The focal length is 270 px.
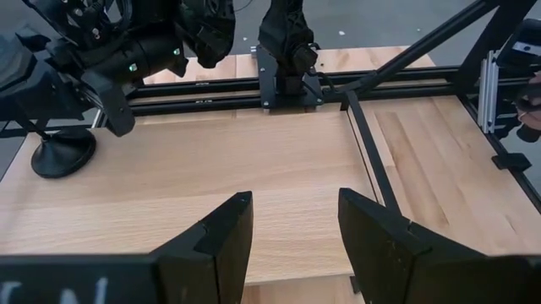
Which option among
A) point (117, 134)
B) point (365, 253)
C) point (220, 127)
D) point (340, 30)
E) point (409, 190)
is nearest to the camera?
point (365, 253)

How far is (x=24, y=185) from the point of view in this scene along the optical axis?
0.29 meters

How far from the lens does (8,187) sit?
290 mm

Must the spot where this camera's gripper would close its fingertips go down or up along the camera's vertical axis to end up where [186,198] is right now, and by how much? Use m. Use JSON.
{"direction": "down", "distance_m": 0.027}

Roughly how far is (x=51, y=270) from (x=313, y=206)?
0.25 meters

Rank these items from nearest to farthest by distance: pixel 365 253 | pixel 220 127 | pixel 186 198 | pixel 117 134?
pixel 365 253
pixel 117 134
pixel 186 198
pixel 220 127

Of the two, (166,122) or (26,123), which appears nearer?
(26,123)

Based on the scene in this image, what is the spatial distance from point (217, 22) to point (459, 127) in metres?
0.49

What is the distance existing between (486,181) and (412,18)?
98.41 inches

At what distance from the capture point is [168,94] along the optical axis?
568 millimetres

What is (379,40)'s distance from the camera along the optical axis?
2224mm

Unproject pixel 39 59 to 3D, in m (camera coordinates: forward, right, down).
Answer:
(0.254, -0.219, -0.089)

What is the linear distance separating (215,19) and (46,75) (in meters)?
0.17

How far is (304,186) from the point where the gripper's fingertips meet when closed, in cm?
18.1

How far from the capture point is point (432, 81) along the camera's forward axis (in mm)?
594

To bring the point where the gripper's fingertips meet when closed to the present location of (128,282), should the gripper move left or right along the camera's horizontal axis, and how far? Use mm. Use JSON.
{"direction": "left", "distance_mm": 29}

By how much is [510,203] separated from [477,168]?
2.82 inches

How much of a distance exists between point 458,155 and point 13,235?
632mm

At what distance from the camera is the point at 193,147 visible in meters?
0.32

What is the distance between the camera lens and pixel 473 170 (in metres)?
0.47

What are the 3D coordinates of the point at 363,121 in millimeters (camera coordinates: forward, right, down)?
(301, 99, -37)

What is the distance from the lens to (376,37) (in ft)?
7.38

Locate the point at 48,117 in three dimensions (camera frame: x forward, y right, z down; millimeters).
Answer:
(269, -223, -37)

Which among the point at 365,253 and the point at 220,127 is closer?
the point at 365,253

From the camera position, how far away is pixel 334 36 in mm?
2251

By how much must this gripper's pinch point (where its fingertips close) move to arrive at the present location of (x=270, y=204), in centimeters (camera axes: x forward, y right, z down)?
(16.9, -1.3, 3.2)

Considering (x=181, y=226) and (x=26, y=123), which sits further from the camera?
(x=26, y=123)
